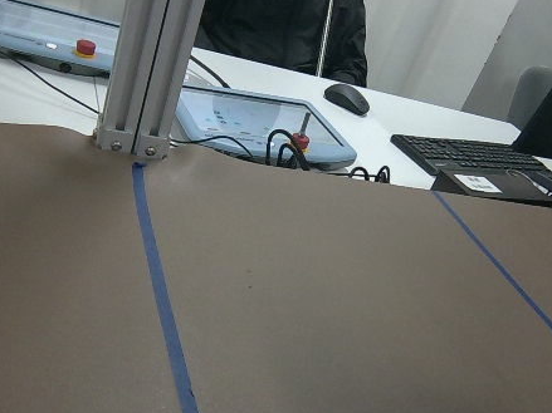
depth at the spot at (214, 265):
19.1 in.
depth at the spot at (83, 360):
14.3 in.
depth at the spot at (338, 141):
39.8 in.
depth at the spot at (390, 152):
44.9 in.
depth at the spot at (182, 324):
16.4 in.
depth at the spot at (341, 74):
68.0 in.
